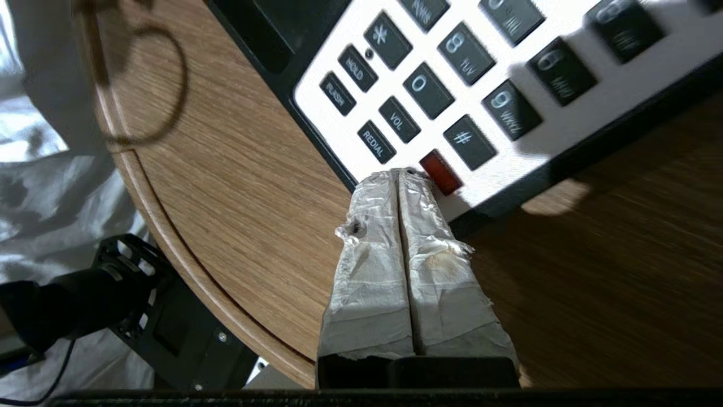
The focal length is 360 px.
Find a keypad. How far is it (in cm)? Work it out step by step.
Pixel: (425, 88)
Edges: (412, 72), (443, 110)
Size in the image = √((443 - 412)² + (110 - 72)²) = 49 px
Actual size ≈ 1.5 cm
Distance from the camera = focal length · actual size / size in the image = 360 · 1.5 / 49 = 11.0 cm
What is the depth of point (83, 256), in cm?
63.1
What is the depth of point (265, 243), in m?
0.217
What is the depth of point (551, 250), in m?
0.140
